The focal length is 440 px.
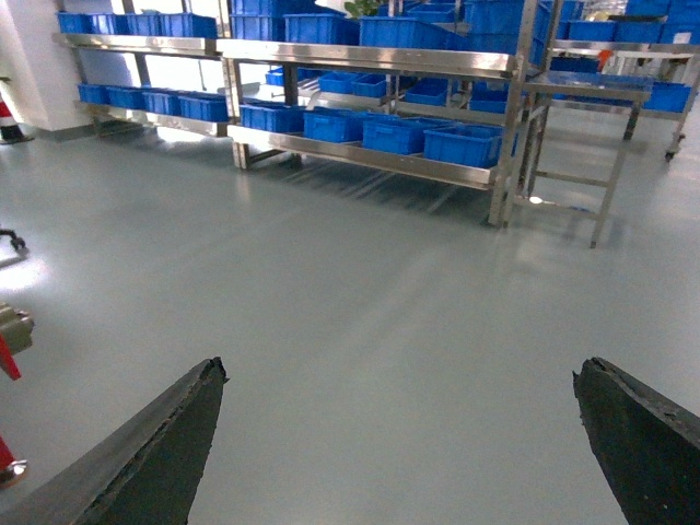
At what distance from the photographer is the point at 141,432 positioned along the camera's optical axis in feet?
0.243

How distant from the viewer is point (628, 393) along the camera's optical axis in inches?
3.34

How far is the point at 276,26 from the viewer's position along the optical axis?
2.562 m

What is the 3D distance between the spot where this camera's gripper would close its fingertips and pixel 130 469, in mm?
56

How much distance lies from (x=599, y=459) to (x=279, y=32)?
2.944 meters

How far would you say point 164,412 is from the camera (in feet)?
0.258

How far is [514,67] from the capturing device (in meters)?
2.079

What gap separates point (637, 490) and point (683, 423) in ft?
0.050

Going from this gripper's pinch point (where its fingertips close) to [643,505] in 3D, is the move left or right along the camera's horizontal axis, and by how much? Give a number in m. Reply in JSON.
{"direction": "right", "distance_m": 0.043}

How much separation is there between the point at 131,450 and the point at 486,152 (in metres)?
2.395

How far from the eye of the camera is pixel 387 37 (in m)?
2.275

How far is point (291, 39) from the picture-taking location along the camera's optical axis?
2.515 m

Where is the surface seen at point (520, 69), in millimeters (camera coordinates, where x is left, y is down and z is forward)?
(-770, -966, 2078)

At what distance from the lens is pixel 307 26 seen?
2.421 metres

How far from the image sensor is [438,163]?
7.801ft

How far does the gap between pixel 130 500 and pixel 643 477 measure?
8.7 cm

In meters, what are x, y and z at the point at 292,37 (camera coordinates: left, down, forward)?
(0.372, -1.344, 2.503)

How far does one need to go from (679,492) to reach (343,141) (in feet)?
9.058

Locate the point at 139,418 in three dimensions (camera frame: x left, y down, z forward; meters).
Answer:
(0.039, 0.026, 0.078)

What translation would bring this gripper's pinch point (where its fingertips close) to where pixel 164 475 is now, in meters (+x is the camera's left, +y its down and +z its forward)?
(0.042, 0.012, -0.026)
